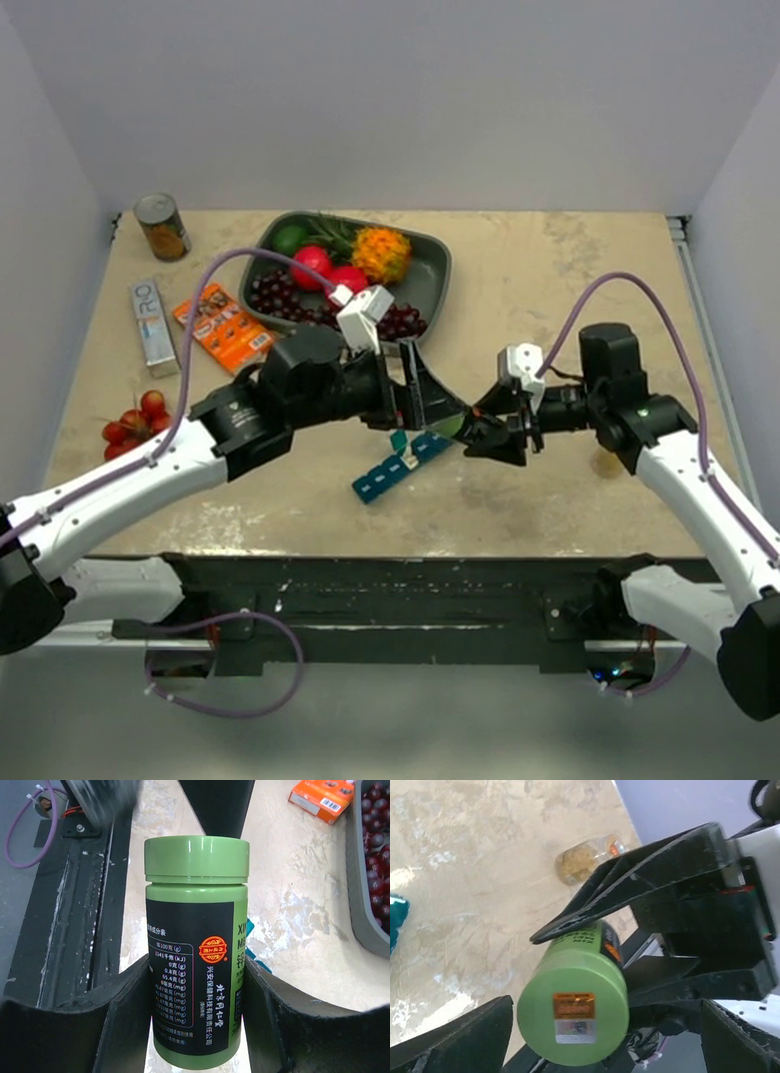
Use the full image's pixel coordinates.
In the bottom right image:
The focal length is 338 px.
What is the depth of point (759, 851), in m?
0.171
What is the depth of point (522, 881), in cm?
43.3
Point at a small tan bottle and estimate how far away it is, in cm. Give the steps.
Pixel: (586, 862)
Edges: (558, 878), (618, 835)
Apparent span = √((618 − 558)² + (878 − 835)²) = 74 px
Physical span ≈ 10.4 cm
Distance from the camera = focal length × physical span ÷ apparent span = 338 × 10.4 ÷ 74 = 47.5 cm
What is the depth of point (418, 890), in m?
0.336
